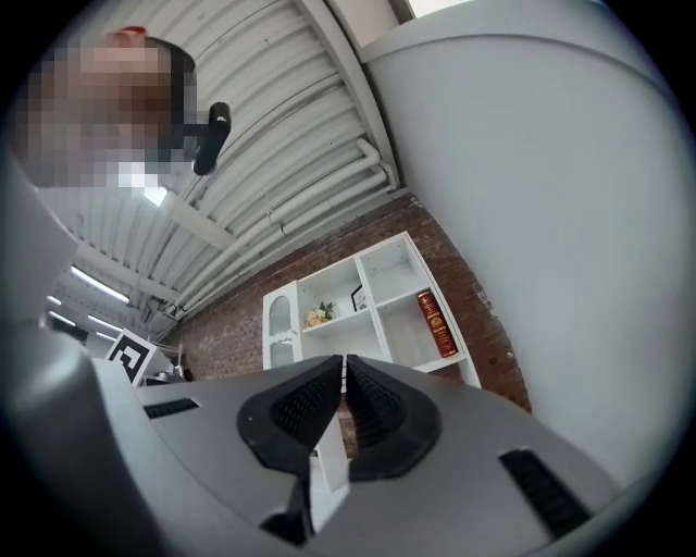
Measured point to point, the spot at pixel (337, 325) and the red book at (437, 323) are 0.48 m apart.
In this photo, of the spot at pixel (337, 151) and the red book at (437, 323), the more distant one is the spot at pixel (337, 151).
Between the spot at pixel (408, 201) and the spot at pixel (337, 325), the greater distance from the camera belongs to the spot at pixel (408, 201).
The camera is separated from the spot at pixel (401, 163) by 1.20 m.
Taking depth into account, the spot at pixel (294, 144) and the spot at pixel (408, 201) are 1.09 m apart.
